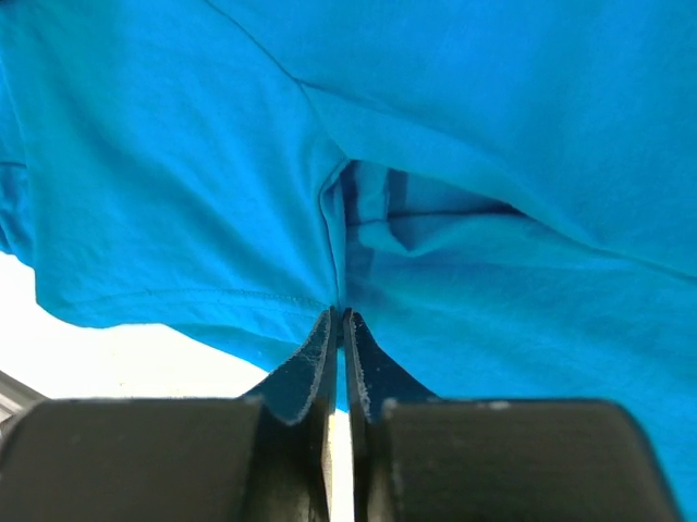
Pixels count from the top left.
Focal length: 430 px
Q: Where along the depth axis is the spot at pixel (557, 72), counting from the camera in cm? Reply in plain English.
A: The depth is 10.3 cm.
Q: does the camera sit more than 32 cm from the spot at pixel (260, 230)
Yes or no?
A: No
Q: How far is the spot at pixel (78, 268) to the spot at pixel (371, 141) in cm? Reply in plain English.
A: Roughly 16.3 cm in a straight line.
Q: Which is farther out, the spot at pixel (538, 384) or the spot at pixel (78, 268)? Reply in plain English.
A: I'd go with the spot at pixel (78, 268).
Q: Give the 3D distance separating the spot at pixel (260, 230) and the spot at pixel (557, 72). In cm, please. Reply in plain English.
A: Looks like 10.3 cm.
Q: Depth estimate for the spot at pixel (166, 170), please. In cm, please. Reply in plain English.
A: Depth: 16.7 cm.
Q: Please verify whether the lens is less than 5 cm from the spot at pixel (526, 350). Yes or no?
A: No
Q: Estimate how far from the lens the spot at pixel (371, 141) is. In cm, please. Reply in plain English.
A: It's roughly 12.0 cm from the lens.
